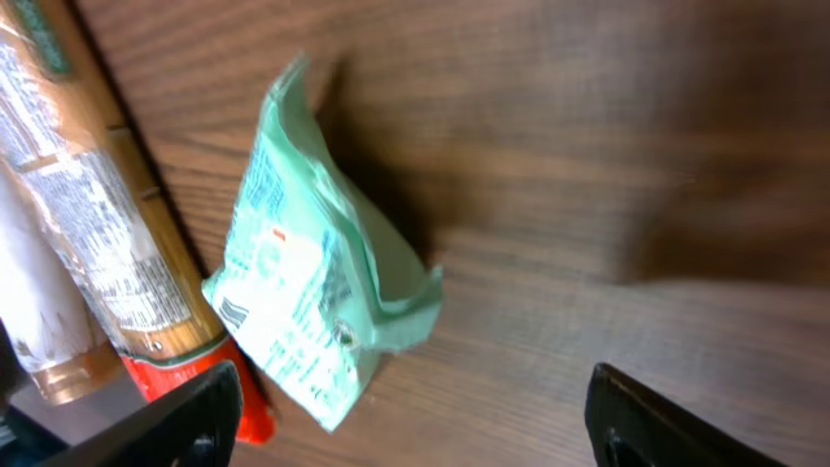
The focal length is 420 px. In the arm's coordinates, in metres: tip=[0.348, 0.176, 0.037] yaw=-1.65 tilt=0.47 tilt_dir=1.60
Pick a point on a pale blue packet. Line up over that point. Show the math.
Pale blue packet: at (324, 296)
Spot straight below the gripper: (477, 283)
Offset right in the picture ≈ -0.035 m
Offset up in the picture ≈ 0.003 m
Picture right, in the arm's axes = (cos(yaw), sin(yaw)) = (cos(-1.65), sin(-1.65)) = (-0.079, -0.997)
Picture up, in the arm's axes = (-sin(yaw), cos(yaw)) = (0.997, -0.079)
Move = offset right * picture right + offset up * picture up = -0.035 * (-0.079, -0.997) + 0.003 * (0.997, -0.079) = (0.006, 0.035) m
Target = tip + move = (0.348, 0.176) + (0.006, 0.035) = (0.354, 0.211) m
Length of the move = sqrt(0.006^2 + 0.035^2) = 0.036 m
Lined up already (within 0.02 m)? 0.036 >= 0.02, so no
